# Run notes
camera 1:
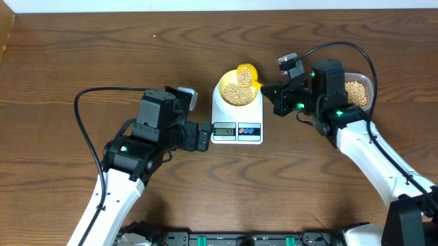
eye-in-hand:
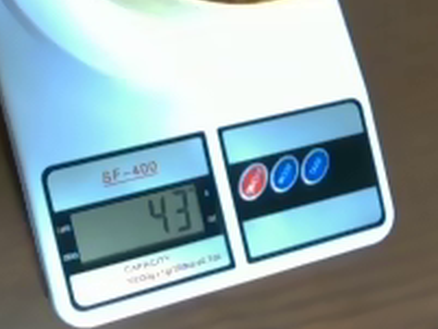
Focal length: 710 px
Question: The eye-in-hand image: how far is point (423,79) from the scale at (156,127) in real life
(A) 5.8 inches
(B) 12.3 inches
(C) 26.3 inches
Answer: A

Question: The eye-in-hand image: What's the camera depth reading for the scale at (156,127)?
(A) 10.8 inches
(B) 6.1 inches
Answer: A

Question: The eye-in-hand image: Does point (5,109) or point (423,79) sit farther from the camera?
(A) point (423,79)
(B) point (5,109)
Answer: A

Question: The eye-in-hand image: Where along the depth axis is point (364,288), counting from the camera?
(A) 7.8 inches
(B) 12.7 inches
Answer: B

